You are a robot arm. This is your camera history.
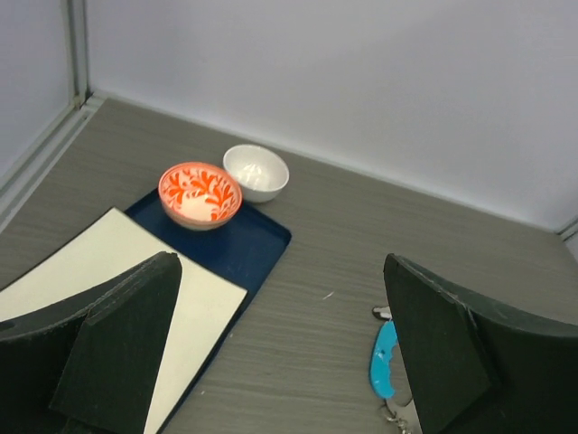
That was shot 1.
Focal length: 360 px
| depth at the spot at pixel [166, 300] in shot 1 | 0.133 metres |
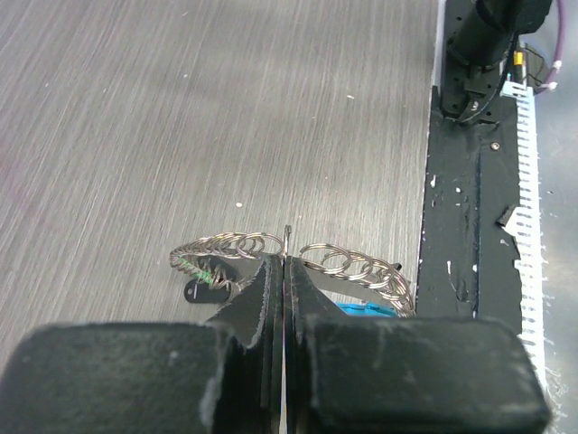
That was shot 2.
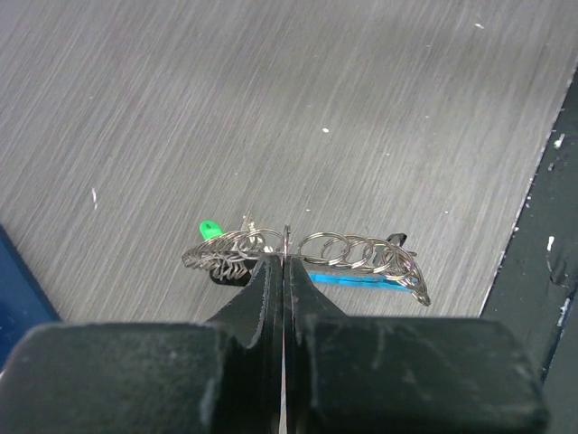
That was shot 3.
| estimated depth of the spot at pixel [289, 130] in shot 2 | 0.392 metres |
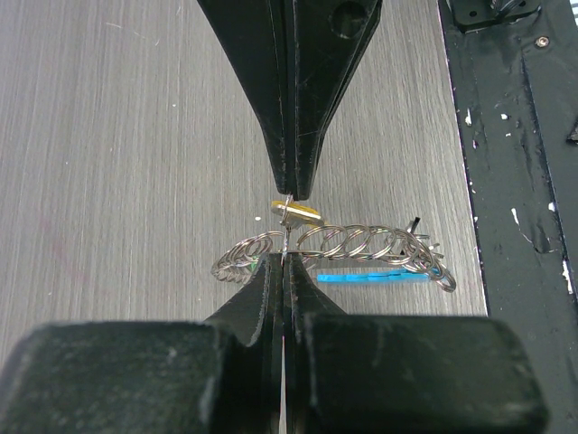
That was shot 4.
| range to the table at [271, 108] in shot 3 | 0.350 metres |
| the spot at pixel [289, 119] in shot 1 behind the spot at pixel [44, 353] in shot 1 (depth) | 0.646 metres |
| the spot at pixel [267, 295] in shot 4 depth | 0.097 metres |
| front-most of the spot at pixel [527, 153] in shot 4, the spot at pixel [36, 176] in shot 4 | the spot at pixel [527, 153] in shot 4 |
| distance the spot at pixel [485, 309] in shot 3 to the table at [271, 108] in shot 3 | 0.266 metres |
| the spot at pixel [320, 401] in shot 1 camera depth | 0.410 metres |
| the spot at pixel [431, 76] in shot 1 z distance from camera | 0.644 metres |
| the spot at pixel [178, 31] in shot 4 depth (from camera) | 0.421 metres |
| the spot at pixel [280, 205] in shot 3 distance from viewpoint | 0.331 metres |
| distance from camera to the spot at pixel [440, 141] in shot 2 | 0.401 metres |
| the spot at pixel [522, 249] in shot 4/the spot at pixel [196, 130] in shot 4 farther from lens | the spot at pixel [196, 130] in shot 4 |
